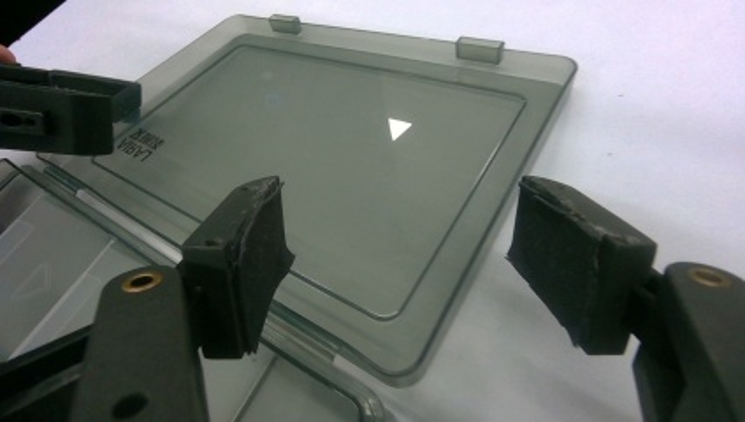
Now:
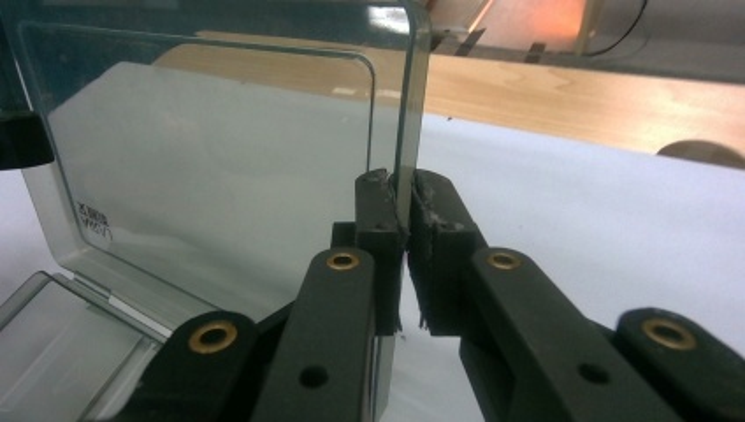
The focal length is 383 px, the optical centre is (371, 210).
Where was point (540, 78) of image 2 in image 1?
out of view
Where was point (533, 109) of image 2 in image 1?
out of view
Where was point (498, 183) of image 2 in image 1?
[584, 46]
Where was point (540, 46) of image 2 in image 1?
out of view
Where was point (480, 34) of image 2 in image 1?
out of view
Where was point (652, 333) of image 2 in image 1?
on the gripper
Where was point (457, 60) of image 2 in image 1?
out of view
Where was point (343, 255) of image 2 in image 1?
on the gripper
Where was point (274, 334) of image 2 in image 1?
on the gripper
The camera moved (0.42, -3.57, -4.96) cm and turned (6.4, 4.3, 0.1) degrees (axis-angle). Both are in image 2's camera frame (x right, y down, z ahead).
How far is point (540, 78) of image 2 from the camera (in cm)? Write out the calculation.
In image 1: out of view, so can't triangulate
Depth by eye ~ 30.5 cm
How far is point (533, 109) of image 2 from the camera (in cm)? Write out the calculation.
In image 1: out of view, so can't triangulate
Depth by eye ~ 28.6 cm
